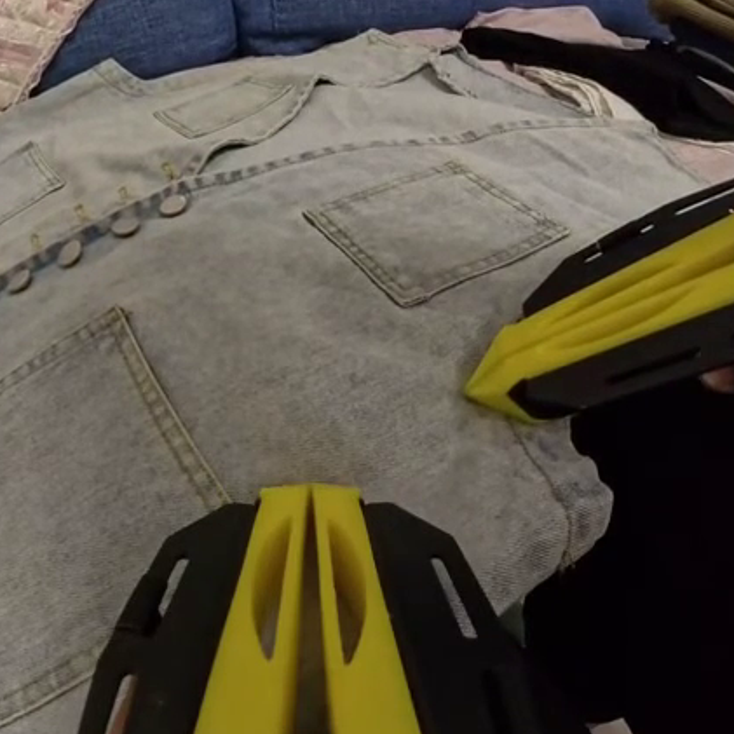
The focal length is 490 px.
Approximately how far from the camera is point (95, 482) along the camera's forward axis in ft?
0.968

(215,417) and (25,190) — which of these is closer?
(215,417)

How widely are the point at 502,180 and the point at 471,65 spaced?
47.5cm

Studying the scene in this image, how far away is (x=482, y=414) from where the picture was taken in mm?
338

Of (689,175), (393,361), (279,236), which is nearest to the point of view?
(393,361)

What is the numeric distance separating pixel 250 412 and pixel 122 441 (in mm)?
94

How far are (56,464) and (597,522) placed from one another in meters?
0.368

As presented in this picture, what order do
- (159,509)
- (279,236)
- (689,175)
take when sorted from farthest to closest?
(689,175) → (279,236) → (159,509)

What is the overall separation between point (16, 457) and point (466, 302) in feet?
1.227

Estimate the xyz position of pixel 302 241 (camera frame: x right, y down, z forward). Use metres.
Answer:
(-0.058, -0.119, 0.460)

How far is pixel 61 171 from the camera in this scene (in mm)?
641

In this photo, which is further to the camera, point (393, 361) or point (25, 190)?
point (25, 190)

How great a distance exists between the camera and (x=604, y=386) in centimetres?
26.5

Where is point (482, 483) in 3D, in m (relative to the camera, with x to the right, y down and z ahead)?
(0.073, 0.070, 0.297)

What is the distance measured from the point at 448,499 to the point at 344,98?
2.095ft

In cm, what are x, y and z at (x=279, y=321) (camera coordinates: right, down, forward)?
(-6.8, -3.7, 38.9)

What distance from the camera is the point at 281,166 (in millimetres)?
573

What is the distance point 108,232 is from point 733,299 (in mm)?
576

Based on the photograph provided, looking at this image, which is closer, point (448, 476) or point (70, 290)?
point (448, 476)

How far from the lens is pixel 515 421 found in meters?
0.333

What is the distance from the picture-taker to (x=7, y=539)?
26.4 cm

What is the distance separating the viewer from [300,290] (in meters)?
0.412

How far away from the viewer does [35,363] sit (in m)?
0.364
